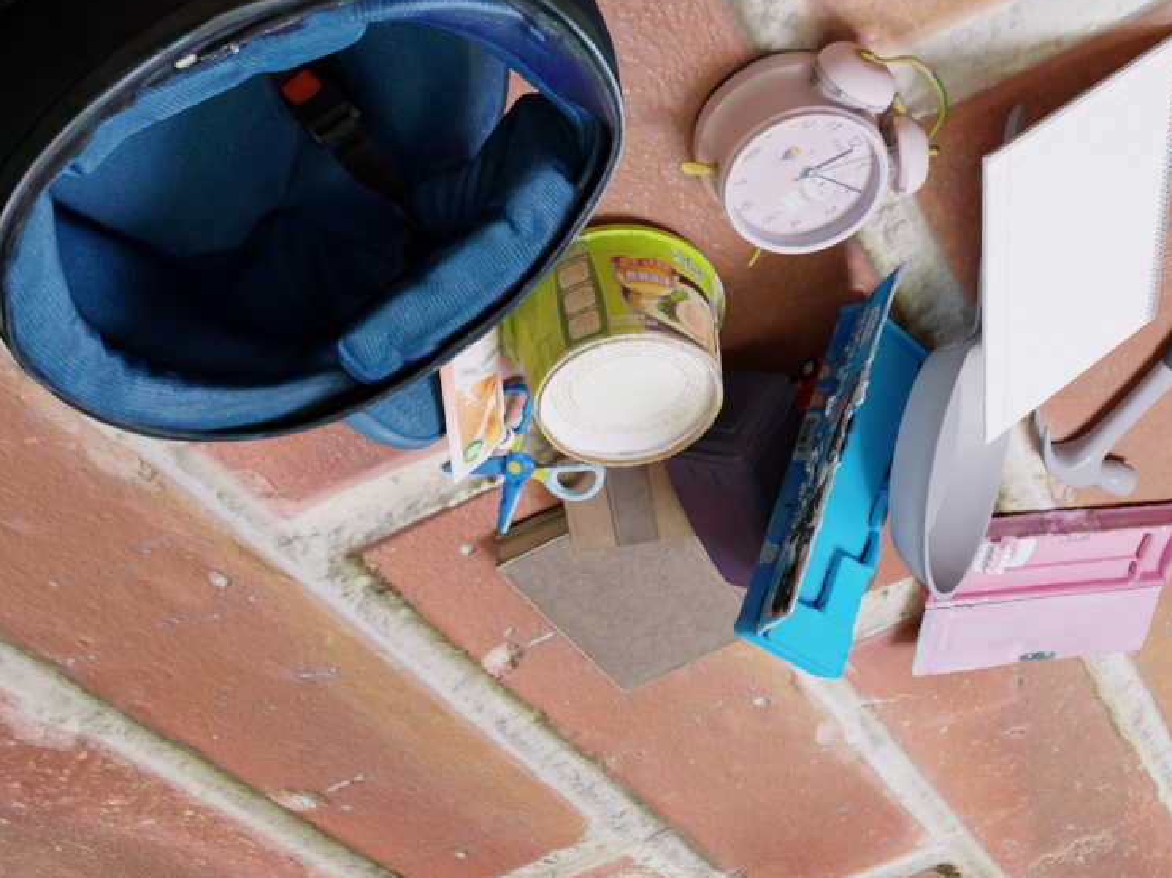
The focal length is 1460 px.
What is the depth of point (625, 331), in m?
0.882
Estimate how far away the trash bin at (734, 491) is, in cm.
102.2
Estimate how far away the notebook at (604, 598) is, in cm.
115.3
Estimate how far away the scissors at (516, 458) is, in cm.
101.7
